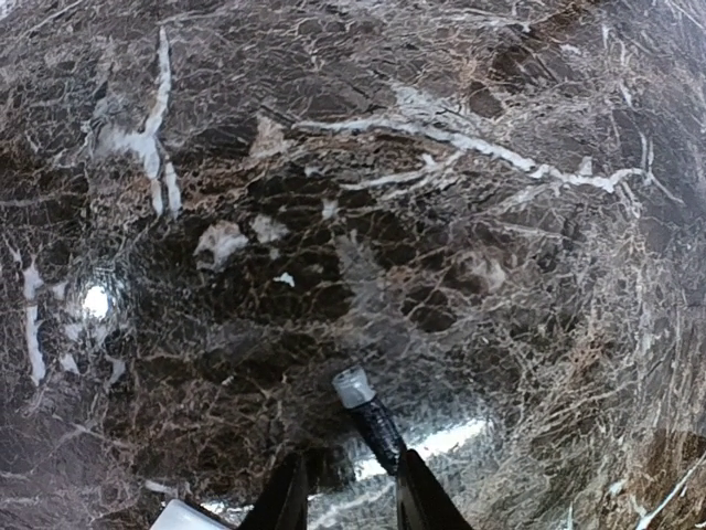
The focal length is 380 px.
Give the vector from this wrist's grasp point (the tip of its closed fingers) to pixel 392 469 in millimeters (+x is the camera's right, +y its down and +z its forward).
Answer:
(14, 15, 24)

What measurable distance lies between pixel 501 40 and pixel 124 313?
18.3 centimetres

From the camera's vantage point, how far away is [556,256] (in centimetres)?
13.6

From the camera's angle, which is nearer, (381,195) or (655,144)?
(381,195)

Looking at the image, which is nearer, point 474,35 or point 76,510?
point 76,510

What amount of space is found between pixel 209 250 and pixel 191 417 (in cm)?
5.2

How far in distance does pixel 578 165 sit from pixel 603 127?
0.119ft

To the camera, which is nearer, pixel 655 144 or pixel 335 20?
pixel 335 20

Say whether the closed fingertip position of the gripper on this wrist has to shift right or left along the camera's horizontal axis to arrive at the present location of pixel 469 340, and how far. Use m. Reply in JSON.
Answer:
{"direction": "right", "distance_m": 0.041}

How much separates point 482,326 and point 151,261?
0.111 metres

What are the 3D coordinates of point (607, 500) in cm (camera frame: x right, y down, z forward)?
(14.1, 12.5, 14.1)

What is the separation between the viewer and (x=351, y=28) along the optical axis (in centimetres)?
12.3

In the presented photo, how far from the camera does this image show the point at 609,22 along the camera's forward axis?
16.4cm

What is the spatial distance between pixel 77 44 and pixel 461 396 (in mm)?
191

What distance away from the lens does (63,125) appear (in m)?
0.098

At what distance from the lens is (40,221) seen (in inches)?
3.76

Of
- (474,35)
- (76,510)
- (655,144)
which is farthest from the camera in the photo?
(655,144)

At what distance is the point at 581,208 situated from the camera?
0.142m

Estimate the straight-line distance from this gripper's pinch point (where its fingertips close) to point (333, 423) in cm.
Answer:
2.2

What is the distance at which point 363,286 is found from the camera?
11.8 centimetres

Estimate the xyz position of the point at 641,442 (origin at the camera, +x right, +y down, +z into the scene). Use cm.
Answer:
(16.4, 9.7, 14.8)

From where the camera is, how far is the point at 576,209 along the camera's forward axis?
0.463 feet

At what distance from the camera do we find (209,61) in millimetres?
111

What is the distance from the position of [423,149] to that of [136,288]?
0.104m

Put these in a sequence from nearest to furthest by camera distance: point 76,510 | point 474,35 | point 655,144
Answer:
point 76,510 → point 474,35 → point 655,144

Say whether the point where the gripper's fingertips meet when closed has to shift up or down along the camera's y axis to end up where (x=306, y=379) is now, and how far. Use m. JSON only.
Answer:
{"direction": "up", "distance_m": 0.020}

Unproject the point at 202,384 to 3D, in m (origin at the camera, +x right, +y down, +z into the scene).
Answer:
(-0.043, 0.036, 0.105)
